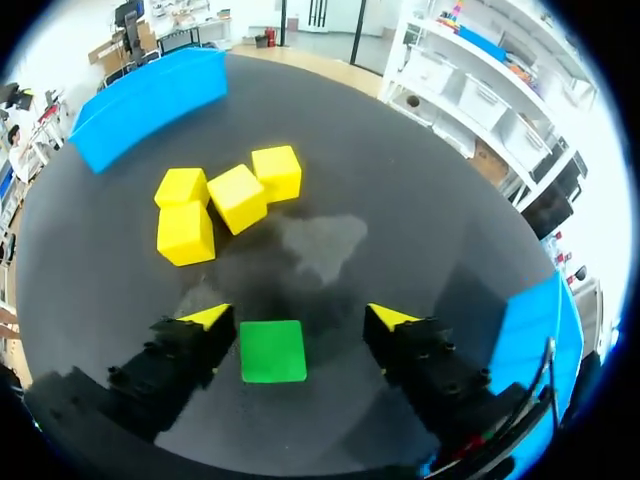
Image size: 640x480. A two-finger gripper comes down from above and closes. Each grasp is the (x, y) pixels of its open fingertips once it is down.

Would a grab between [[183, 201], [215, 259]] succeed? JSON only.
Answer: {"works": false, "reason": "misses"}

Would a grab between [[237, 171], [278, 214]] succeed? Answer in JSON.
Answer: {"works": true}

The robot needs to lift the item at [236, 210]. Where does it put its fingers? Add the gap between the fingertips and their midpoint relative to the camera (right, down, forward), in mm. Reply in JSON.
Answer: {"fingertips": [[249, 166], [274, 216]], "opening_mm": 53, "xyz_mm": [-35, -33, 150]}

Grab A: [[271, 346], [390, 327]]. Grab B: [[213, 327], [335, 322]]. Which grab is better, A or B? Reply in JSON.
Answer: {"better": "B", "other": "finger_hits_object"}

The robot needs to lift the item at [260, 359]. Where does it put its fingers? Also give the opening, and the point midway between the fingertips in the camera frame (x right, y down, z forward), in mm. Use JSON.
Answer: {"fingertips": [[228, 348], [322, 347]], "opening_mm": 52, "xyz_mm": [-18, 63, 101]}

